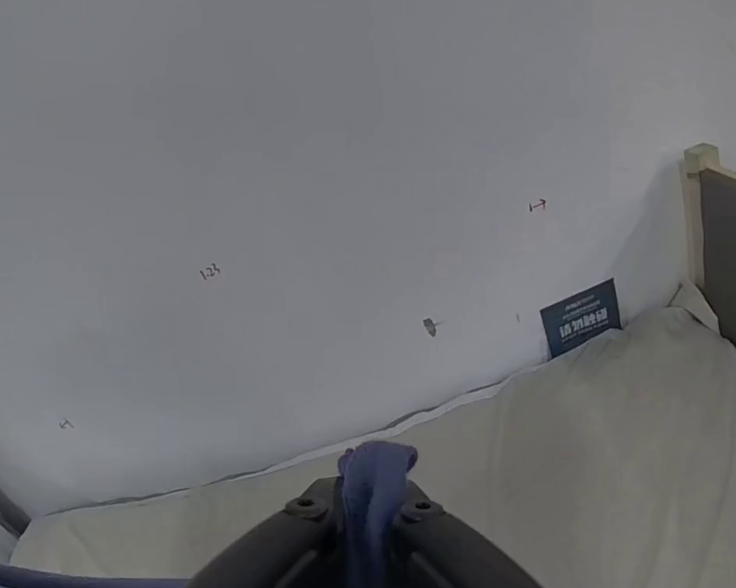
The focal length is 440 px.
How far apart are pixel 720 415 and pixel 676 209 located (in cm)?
43.3

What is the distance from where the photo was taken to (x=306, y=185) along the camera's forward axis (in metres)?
0.735

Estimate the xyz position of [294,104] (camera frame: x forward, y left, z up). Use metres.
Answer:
(0.672, 0.119, 0.309)

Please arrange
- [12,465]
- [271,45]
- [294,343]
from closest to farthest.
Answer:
1. [271,45]
2. [294,343]
3. [12,465]

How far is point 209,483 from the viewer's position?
102.3 centimetres

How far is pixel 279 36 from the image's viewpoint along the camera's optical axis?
2.038 ft

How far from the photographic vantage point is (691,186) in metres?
0.677

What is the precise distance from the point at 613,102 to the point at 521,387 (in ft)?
1.901

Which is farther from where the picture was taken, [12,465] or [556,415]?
[12,465]

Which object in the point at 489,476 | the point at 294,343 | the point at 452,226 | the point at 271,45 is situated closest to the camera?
the point at 271,45

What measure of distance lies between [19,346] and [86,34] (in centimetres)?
74.6

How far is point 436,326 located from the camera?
2.835 feet

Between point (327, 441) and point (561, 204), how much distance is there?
0.716 m

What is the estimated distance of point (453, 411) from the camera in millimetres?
877

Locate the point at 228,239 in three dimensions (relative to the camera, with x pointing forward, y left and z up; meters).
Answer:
(0.772, 0.254, 0.099)

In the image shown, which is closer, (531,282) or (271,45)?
(271,45)

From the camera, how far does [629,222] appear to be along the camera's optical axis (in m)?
0.778

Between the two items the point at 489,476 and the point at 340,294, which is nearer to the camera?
the point at 489,476

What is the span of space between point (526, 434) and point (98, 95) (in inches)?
38.58

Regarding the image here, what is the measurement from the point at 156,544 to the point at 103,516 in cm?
28.5

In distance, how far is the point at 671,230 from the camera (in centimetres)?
78.3

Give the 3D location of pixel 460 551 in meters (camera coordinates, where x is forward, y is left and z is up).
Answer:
(0.073, -0.018, -0.048)

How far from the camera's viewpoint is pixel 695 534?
0.426 meters
